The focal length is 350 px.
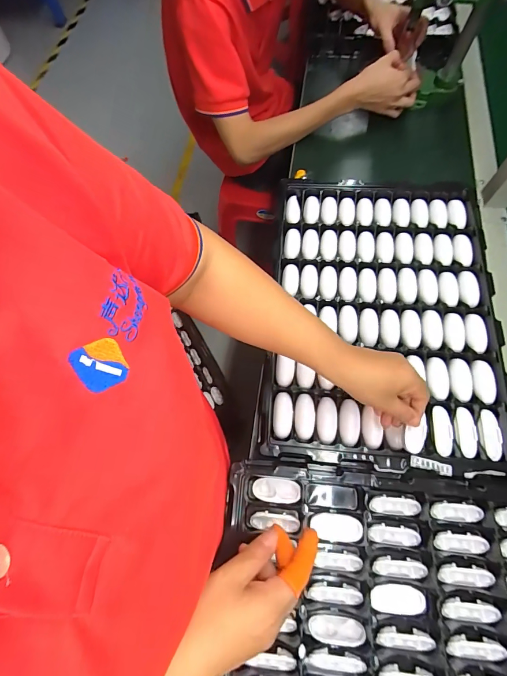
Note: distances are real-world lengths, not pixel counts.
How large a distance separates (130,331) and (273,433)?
36.1 cm

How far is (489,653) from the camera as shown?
39.9 centimetres

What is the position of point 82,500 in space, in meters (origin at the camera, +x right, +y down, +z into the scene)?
(-0.077, 0.072, 0.165)

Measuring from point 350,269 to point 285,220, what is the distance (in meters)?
0.145

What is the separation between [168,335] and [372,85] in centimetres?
67.2

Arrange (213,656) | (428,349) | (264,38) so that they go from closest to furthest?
(213,656), (428,349), (264,38)

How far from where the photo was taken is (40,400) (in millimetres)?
155

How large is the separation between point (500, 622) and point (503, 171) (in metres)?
0.618

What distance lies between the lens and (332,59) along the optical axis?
0.796m

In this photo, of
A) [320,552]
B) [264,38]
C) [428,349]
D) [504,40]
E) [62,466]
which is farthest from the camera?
[264,38]

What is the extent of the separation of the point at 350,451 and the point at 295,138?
1.948 feet

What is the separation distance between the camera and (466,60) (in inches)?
24.92

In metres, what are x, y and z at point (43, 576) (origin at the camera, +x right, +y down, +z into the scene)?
(-0.084, 0.094, 0.149)

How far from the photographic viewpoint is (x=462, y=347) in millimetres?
517

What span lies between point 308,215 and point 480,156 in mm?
488

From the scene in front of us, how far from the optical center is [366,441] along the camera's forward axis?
1.606 feet

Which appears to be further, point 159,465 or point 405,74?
point 405,74

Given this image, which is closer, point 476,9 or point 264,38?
point 476,9

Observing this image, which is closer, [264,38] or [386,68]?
[386,68]

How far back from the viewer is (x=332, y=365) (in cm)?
38.2

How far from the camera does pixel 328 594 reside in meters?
0.425

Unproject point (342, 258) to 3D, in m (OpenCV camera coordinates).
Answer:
(0.147, -0.135, 0.572)

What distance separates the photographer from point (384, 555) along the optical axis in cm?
43.6
